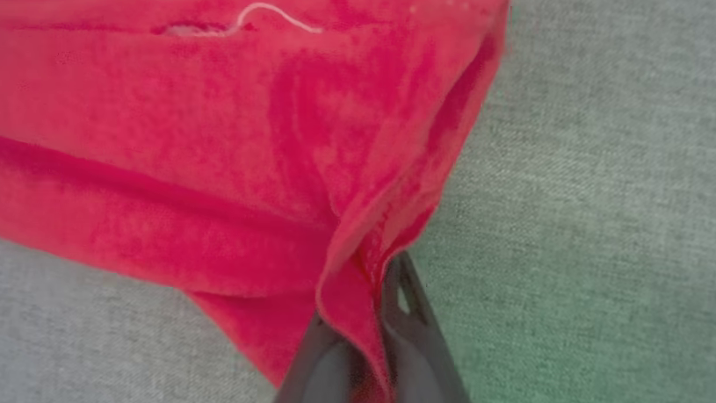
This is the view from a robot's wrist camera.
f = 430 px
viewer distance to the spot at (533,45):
11.1 centimeters
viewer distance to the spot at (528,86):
11.1 centimeters
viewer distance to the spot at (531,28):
11.1 centimeters
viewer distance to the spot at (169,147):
11.4 centimeters
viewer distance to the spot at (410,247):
11.4 centimeters
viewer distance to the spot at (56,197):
12.4 centimeters
